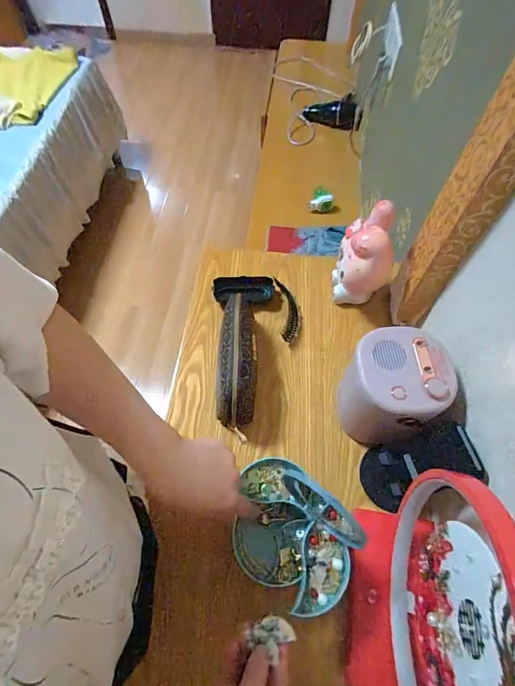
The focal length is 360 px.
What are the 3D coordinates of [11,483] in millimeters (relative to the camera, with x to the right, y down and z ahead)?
(-137, 79, 201)

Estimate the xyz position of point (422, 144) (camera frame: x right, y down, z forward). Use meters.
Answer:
(0.613, -0.739, 1.342)

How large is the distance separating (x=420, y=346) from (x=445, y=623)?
0.281m

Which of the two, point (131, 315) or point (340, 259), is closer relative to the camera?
point (340, 259)

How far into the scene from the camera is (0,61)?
1.623 m

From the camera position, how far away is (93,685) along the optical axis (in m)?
0.306

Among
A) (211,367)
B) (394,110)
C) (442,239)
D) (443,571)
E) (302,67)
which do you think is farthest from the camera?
(302,67)

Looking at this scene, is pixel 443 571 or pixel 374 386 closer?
pixel 443 571

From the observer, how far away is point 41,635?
232 mm

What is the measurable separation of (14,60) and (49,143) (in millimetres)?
575

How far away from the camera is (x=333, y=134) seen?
57.10 inches

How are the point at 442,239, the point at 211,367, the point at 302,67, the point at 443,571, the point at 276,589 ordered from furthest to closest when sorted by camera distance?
1. the point at 302,67
2. the point at 211,367
3. the point at 442,239
4. the point at 276,589
5. the point at 443,571

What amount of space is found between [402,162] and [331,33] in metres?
0.905

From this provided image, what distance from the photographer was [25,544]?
0.205m

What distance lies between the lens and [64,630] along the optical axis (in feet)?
0.849

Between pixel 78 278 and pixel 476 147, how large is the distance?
65.74 inches

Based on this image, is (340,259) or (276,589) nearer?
(276,589)

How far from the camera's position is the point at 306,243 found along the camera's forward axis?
3.141 ft

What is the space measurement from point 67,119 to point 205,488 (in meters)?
1.683

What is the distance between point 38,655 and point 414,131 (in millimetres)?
1605

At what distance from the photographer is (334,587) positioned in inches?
15.52

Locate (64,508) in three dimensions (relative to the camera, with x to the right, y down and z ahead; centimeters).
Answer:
(-12.5, 10.7, 23.3)

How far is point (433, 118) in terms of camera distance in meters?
1.252
